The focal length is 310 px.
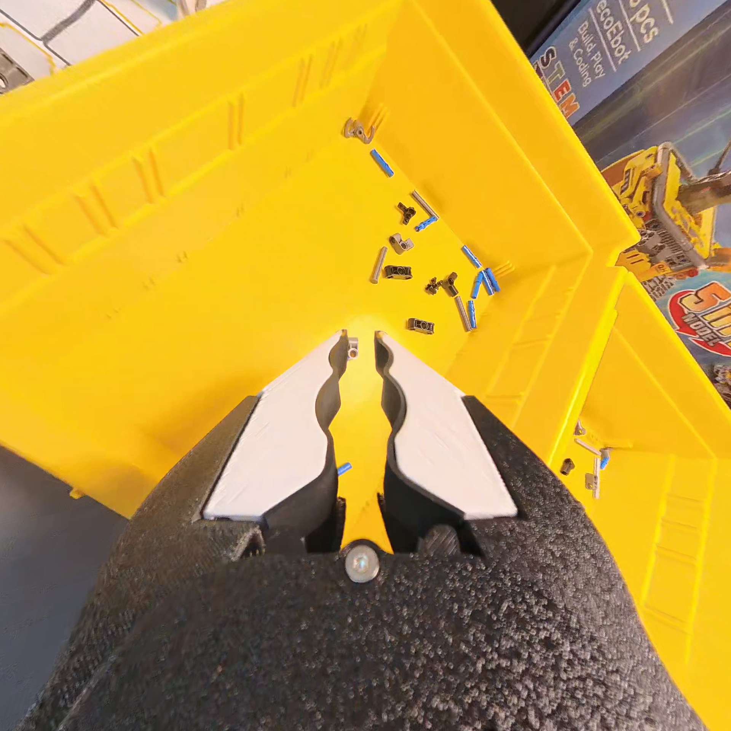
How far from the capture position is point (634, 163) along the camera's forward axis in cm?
21.1

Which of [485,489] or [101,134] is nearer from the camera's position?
[485,489]

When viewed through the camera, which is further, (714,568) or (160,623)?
(714,568)

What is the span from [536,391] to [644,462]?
0.746 ft

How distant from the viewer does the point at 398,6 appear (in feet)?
0.575

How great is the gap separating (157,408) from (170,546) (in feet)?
0.418

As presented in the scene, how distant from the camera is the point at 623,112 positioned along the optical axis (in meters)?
0.203

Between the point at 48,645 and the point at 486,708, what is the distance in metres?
0.201

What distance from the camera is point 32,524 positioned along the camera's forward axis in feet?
0.456

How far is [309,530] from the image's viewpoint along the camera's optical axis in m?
0.073

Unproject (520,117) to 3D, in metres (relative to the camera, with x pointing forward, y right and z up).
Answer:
(0.188, 0.095, 0.152)

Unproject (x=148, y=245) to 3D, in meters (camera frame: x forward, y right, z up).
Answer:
(0.143, -0.101, 0.056)

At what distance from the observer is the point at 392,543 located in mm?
182

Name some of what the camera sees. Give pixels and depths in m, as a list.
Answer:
- printed box (652, 158): 0.203 m
- yellow tray (198, 237): 0.171 m

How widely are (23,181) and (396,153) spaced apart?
0.231m

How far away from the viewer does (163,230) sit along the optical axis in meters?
0.145

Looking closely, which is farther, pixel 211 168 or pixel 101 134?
pixel 211 168

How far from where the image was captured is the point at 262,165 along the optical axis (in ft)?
0.573
